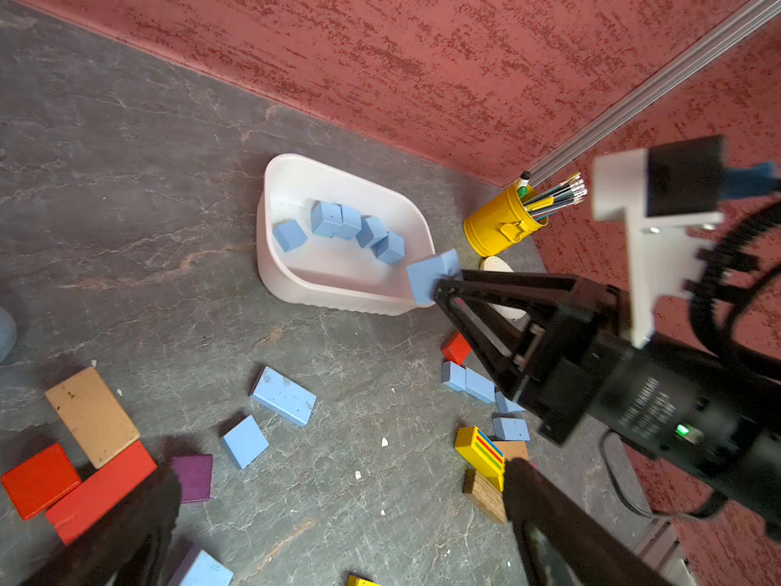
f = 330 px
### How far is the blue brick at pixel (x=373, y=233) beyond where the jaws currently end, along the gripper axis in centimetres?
37.8 cm

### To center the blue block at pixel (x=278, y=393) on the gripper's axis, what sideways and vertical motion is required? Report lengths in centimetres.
left by 6.0 cm, then down by 13.7 cm

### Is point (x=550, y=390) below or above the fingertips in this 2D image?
above

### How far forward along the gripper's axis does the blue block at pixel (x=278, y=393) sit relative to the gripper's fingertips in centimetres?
17.8 cm

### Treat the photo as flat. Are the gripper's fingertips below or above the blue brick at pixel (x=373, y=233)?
below

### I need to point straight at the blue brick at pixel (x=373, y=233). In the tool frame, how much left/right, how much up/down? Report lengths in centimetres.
right by 4.4 cm, then down by 5.1 cm

